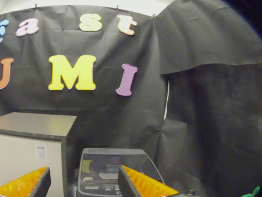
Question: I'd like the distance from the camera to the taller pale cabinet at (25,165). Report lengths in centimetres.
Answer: 29.7

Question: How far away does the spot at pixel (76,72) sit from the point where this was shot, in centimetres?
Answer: 93.8

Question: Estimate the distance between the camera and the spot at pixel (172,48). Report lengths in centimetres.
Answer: 92.8

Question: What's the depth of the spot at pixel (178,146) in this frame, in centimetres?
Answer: 96.4

